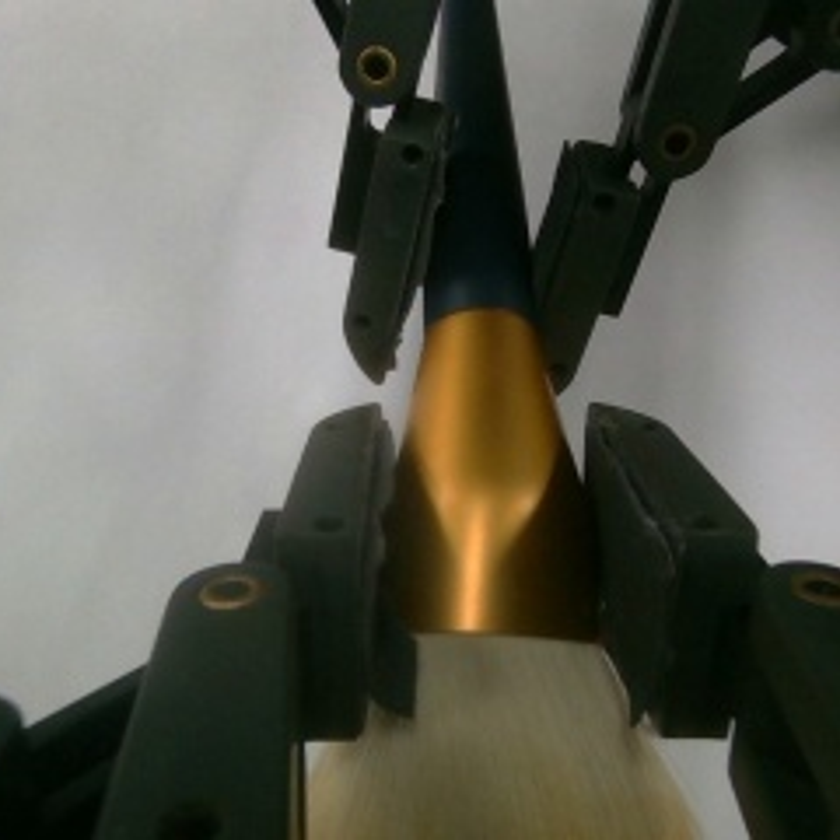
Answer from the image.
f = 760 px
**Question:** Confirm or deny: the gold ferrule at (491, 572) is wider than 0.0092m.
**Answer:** yes

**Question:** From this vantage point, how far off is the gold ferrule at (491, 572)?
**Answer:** About 0.076m.

